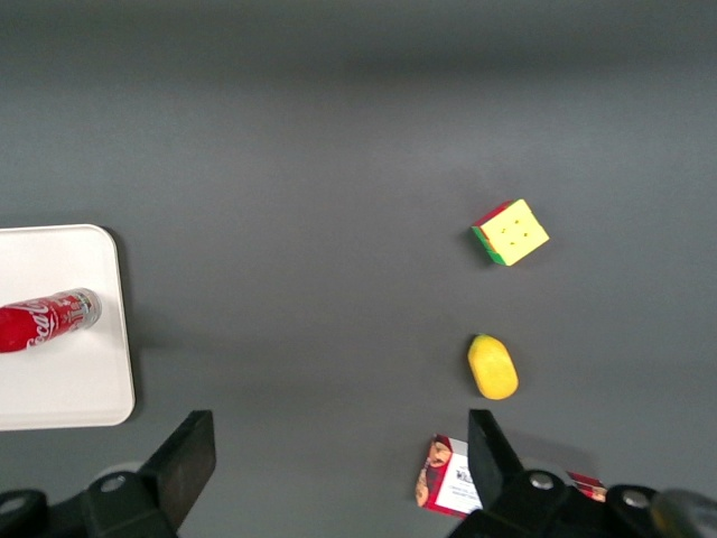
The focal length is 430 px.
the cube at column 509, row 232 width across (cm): 6.2
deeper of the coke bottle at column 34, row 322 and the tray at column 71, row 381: tray
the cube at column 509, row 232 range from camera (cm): 49.0
